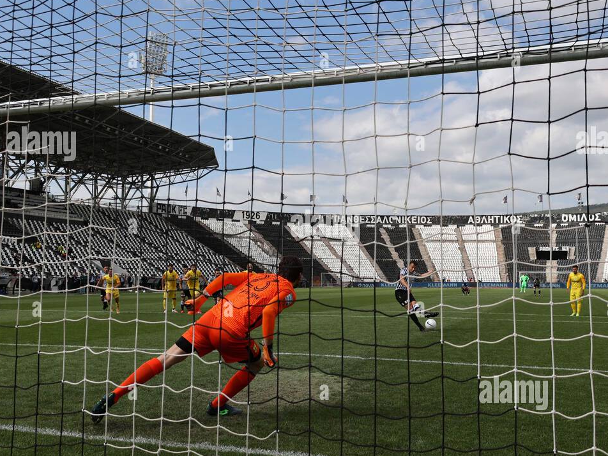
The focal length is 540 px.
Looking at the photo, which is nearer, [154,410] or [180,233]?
[154,410]

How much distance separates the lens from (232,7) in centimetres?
478

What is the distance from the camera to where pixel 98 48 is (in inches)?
199

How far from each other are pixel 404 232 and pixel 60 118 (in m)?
32.9

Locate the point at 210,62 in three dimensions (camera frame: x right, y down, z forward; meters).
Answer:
(-0.89, -1.57, 5.27)

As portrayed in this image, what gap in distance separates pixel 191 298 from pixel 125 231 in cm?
2123

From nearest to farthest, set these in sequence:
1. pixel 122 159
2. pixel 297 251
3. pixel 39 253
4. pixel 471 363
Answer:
pixel 471 363 → pixel 122 159 → pixel 39 253 → pixel 297 251

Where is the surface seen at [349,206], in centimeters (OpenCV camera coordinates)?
(35, -16, 412)

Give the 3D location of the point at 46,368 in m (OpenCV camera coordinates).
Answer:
(-3.37, 1.86, 7.10)

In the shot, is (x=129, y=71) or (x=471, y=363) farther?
(x=471, y=363)

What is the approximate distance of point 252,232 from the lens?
4.46m

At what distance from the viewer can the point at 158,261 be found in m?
26.5

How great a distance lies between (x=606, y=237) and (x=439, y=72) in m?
46.9

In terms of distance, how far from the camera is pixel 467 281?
34.4 metres

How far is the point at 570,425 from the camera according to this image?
4.49 metres

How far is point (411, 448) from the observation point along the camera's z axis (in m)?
4.03

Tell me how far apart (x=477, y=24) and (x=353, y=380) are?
4152 millimetres

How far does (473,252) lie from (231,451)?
36765 millimetres

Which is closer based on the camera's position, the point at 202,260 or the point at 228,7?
the point at 228,7

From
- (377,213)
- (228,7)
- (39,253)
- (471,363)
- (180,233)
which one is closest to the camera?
(377,213)

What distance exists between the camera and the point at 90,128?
655 cm

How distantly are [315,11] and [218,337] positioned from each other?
2880mm

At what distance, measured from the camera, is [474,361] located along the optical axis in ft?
24.7
